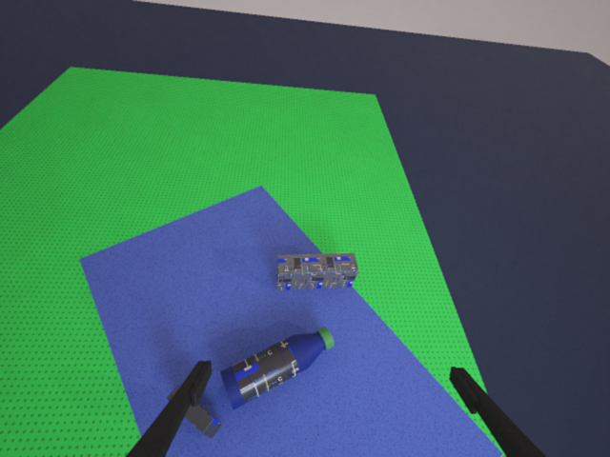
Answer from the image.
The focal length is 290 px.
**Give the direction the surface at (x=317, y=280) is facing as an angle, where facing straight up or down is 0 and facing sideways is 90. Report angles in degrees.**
about 90 deg

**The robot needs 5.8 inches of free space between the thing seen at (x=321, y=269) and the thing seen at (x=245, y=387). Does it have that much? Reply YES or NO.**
NO

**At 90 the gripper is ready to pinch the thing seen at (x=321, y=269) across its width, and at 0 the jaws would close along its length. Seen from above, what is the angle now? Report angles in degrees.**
about 7 deg

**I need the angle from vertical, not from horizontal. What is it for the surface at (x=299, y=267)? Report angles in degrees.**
about 90 deg

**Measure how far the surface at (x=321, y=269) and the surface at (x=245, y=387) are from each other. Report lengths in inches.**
about 7.6 inches

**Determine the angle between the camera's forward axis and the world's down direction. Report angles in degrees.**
about 39 deg

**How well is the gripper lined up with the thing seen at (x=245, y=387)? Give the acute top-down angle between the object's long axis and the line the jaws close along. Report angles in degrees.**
about 30 deg

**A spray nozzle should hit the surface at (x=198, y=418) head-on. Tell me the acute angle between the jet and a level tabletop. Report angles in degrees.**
about 90 deg

